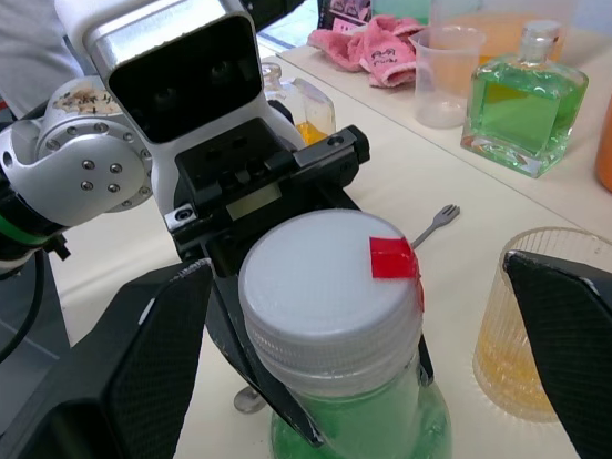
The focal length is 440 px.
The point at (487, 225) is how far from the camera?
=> around 0.373 m
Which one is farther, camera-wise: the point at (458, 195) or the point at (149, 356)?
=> the point at (458, 195)
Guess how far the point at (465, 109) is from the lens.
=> around 0.475 m
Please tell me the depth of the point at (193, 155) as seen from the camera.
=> around 0.143 m
